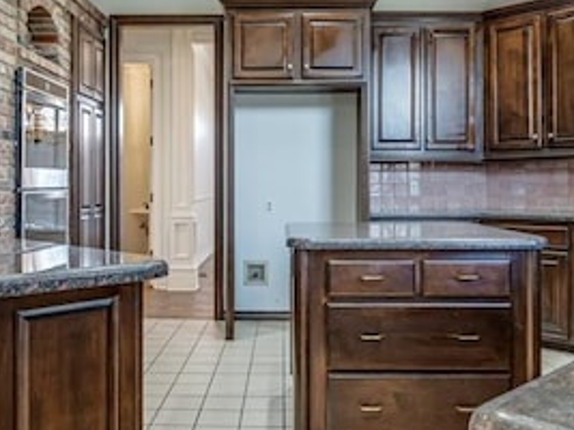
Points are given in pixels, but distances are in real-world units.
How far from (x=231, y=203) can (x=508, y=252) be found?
7.85 feet

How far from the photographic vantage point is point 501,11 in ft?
14.3

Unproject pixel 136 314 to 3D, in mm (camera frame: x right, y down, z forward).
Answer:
(-390, 253, 1561)

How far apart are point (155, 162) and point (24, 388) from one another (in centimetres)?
508

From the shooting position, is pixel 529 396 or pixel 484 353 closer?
pixel 529 396

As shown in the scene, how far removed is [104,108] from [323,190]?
1863mm

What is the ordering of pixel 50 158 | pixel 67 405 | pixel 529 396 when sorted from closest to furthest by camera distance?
pixel 529 396 → pixel 67 405 → pixel 50 158

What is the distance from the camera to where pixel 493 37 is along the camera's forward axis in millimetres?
4421

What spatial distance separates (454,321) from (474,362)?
179 mm

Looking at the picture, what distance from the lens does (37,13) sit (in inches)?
140

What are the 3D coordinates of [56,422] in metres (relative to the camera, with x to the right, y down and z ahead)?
(-0.53, 0.47, 1.41)

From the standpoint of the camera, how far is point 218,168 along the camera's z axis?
462cm

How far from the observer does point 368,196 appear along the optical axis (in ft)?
14.5

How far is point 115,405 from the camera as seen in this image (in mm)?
1512

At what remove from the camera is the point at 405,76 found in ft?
14.7

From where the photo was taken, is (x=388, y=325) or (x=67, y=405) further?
(x=388, y=325)

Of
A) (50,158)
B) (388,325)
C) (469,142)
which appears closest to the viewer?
(388,325)

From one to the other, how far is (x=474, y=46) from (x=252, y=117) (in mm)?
1788

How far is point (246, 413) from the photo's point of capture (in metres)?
3.04

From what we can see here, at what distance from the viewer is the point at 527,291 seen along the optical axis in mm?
2454

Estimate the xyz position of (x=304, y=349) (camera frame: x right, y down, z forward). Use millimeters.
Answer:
(66, 532, 2455)

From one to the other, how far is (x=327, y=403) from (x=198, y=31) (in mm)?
4247
